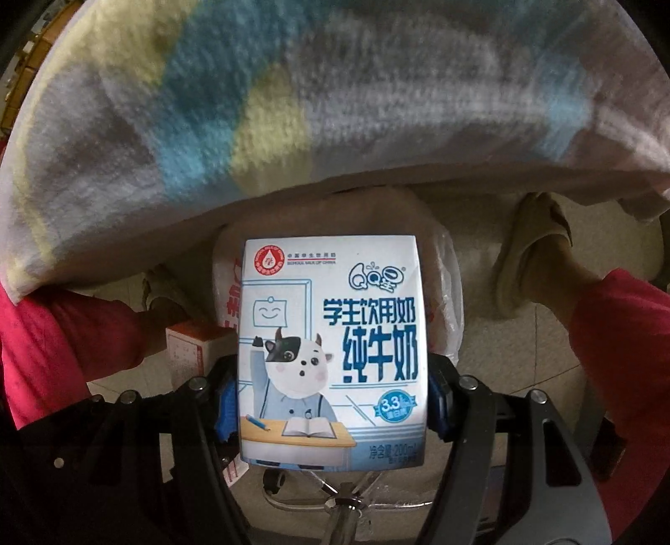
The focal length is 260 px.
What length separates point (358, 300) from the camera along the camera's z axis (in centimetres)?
8.3

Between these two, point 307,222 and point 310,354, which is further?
point 307,222

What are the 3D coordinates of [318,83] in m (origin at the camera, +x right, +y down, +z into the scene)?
(-0.002, -0.026, 0.030)

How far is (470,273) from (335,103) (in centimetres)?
44.8

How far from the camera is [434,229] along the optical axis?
216 mm

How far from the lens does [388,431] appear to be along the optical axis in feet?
0.229

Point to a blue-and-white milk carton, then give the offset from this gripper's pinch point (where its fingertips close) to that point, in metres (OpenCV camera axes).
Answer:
(335, 348), offset (-0.001, -0.011, -0.050)

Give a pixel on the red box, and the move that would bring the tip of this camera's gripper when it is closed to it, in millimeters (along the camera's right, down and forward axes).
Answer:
(189, 352), offset (-71, 4, -24)

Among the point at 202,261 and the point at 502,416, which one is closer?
the point at 502,416

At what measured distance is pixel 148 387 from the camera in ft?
1.772

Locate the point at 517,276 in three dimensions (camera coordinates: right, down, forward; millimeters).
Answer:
(307, 12, 355)

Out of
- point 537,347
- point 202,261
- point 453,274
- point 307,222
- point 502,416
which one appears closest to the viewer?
point 502,416

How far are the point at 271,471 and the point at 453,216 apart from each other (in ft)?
2.195

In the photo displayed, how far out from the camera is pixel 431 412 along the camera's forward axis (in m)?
0.072

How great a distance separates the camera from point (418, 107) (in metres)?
0.034

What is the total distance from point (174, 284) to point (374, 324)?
566 millimetres

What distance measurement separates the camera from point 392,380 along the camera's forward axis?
0.247 ft

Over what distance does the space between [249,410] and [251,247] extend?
57mm

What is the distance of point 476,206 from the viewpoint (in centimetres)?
40.9
